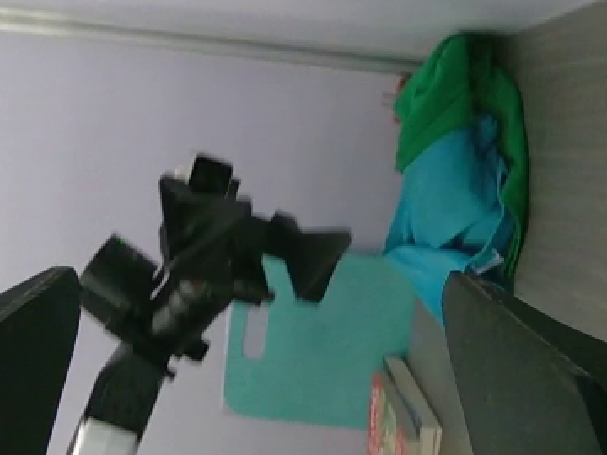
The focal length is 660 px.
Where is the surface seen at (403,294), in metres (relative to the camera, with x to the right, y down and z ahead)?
(0.137, 0.090, 0.922)

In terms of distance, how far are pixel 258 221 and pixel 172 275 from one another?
0.14 meters

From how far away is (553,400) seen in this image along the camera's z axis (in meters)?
0.09

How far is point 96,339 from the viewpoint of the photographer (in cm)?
91.5

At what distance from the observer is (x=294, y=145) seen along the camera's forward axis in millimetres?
892

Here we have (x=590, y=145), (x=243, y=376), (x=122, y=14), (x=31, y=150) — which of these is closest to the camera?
(x=590, y=145)

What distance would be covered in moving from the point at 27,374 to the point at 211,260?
0.41 metres

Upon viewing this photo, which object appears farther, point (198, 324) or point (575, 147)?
point (198, 324)

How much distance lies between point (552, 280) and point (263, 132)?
47.9cm

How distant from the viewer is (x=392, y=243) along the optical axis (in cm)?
77.5

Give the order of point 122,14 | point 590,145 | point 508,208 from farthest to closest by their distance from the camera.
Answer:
point 122,14 → point 508,208 → point 590,145

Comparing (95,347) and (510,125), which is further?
(95,347)

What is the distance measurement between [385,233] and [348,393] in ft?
0.76

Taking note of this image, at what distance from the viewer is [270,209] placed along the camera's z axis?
0.90 metres

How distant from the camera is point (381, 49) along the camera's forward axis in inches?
33.51

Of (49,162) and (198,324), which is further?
(49,162)

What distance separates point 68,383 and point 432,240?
1.873 ft

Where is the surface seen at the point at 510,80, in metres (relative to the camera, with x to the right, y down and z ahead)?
(0.191, -0.137, 0.614)

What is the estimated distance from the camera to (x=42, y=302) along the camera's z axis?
0.12m

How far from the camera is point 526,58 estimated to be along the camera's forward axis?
23.27 inches

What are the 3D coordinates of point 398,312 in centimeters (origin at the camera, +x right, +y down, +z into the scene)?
(13.0, 11.6, 92.6)

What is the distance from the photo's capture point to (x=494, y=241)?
570 mm

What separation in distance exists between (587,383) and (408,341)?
2.810 ft
